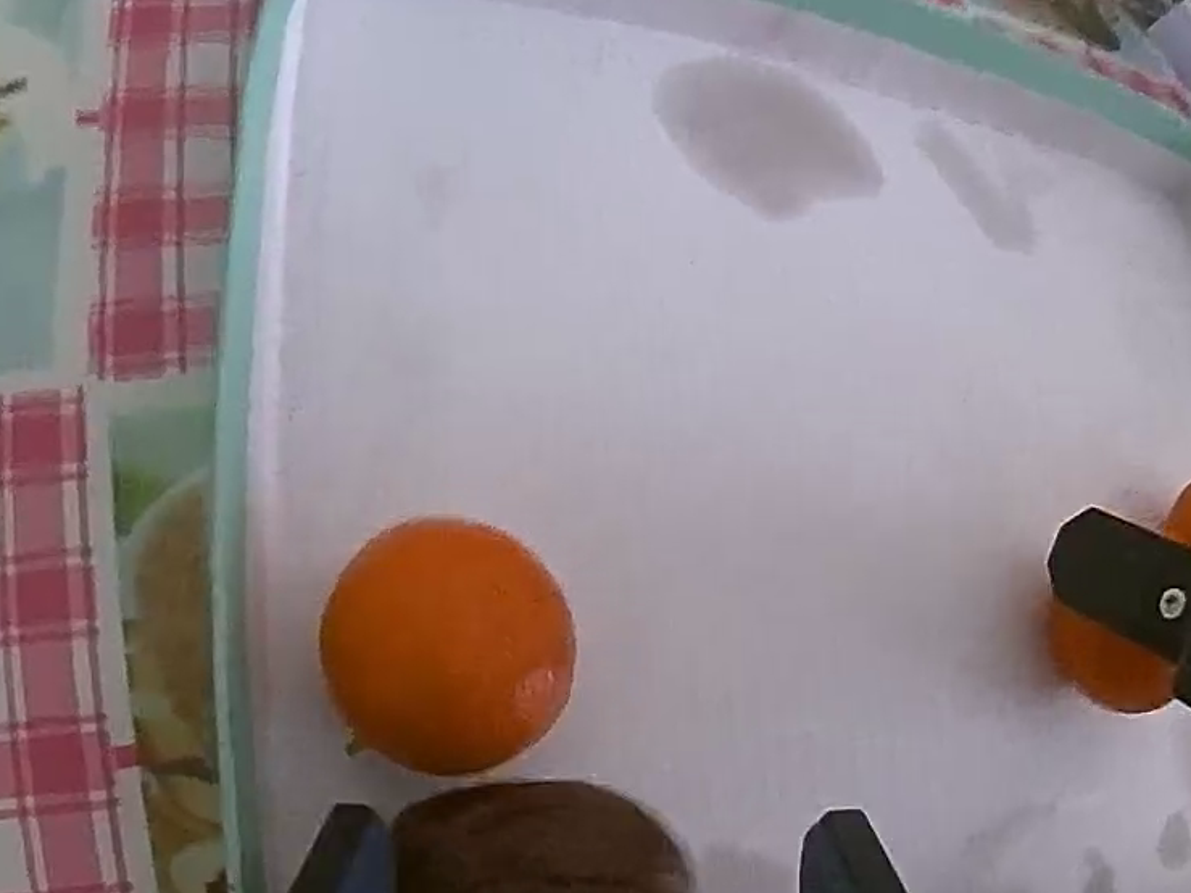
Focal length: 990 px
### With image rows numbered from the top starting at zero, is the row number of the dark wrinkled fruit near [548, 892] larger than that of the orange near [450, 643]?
Yes.

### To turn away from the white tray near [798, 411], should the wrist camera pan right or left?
Left.

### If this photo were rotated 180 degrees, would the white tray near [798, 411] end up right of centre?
No.

